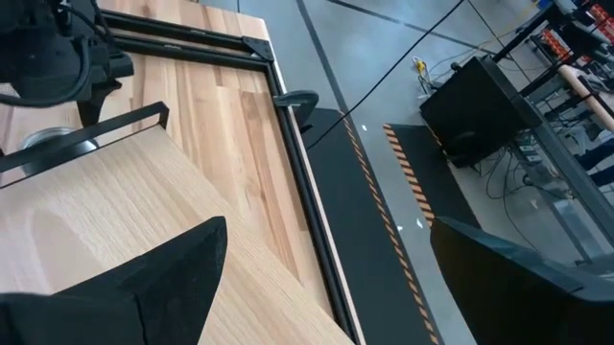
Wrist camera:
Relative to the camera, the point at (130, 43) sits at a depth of 20.7 in.
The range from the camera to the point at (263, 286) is 11.3 in.
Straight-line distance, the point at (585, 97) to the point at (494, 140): 21.2 in.
